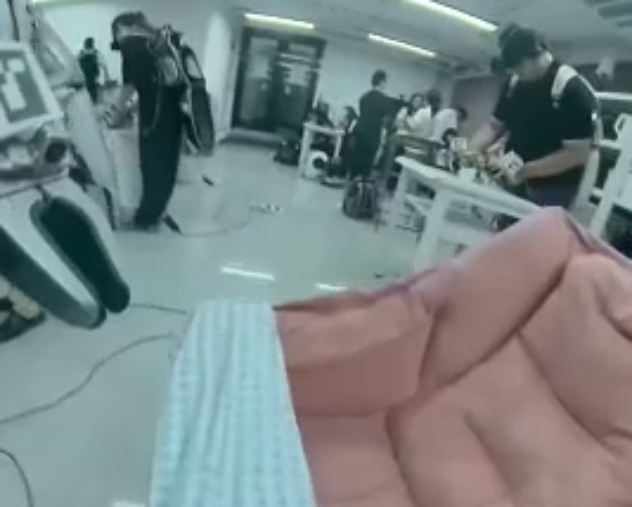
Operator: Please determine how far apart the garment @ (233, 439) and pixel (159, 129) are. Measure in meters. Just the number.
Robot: 2.39
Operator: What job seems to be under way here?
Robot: Possibly handling fabric or clothing
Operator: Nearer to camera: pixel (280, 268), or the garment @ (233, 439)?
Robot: garment @ (233, 439)
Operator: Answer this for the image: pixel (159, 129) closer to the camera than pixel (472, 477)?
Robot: no
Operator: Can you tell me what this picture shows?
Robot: A bright indoor workspace with several people standing or gathered around tables, seen past a large piece of padded pink fabric and a light blue striped cloth in the foreground.
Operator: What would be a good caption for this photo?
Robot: Pink and striped blue fabric up close in a busy lab-like room.
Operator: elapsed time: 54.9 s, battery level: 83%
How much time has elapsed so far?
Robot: 54.9 s
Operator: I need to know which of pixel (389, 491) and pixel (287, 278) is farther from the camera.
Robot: pixel (287, 278)
